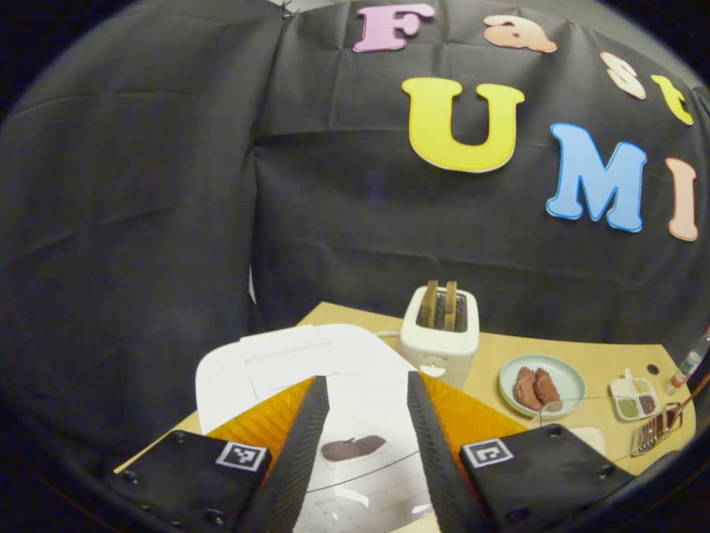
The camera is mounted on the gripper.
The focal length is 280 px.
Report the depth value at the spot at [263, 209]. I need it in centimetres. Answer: About 93.9 cm.
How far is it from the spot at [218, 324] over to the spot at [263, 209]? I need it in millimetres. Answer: About 499 mm.
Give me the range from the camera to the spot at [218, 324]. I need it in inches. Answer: About 32.7 in.
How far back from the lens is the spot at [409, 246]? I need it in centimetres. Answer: About 79.5 cm.
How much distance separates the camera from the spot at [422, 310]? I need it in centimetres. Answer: About 50.2 cm.
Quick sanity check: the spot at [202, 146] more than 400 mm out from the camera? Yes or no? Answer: Yes.
